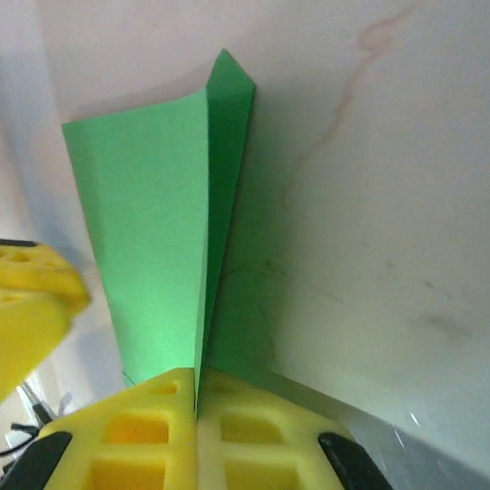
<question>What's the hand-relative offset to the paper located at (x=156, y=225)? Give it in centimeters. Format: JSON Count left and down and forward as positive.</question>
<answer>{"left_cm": 1.0, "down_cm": -3.0, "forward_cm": 2.6}</answer>
